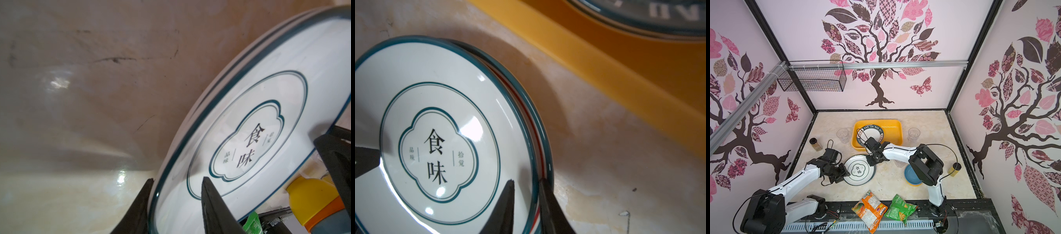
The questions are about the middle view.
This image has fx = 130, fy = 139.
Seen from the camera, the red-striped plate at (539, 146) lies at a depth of 0.090 m.
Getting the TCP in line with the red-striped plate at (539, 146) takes 0.010 m to the right and 0.027 m up.
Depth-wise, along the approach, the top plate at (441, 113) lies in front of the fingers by 0.044 m.
